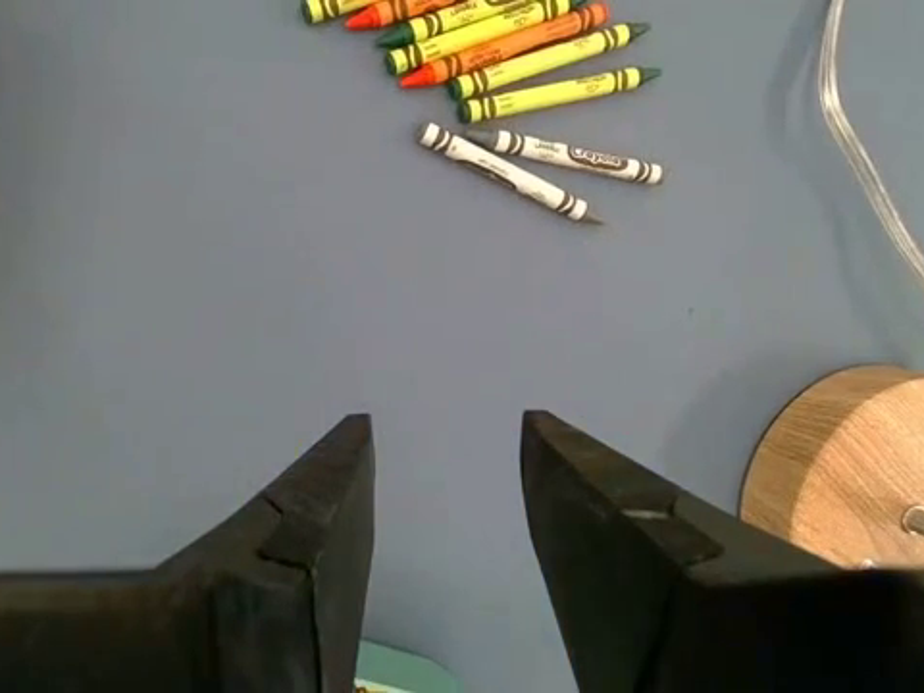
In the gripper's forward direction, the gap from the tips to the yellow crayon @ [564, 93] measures 18.1 cm.
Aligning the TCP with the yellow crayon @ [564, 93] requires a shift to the right.
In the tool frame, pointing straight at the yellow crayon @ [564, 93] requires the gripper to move up.
